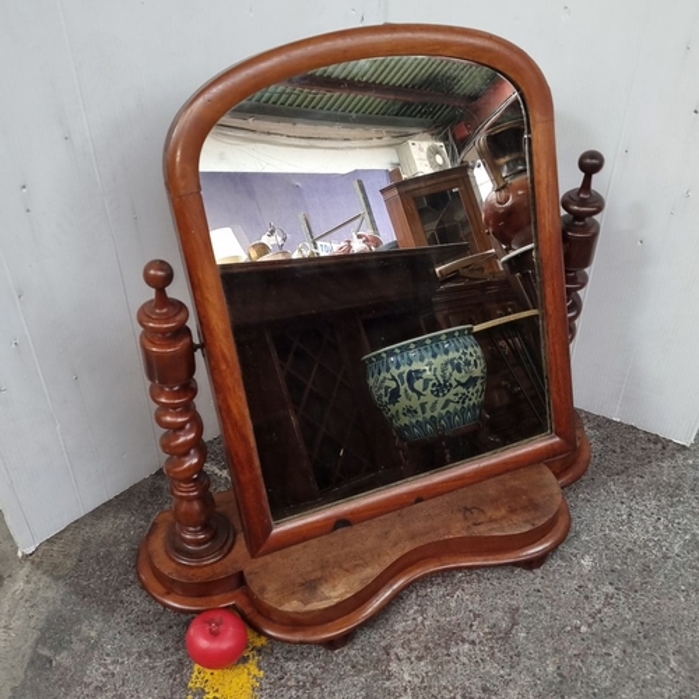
the wooden base platform range from camera (millimeters): 1168
the vanity mirror camera range (millimeters): 1203
more distant: the mahogany mirror frame or the spot at pixel (48, 337): spot at pixel (48, 337)
point-to-point distance the mahogany mirror frame at pixel (215, 301)–the wooden base platform at pixel (364, 557) (millimeters): 373
the mirror glass z-depth (millimeters): 1193
true distance the vanity mirror at pixel (365, 327) to the mirror glass at pixel (380, 274) (millimeters): 72
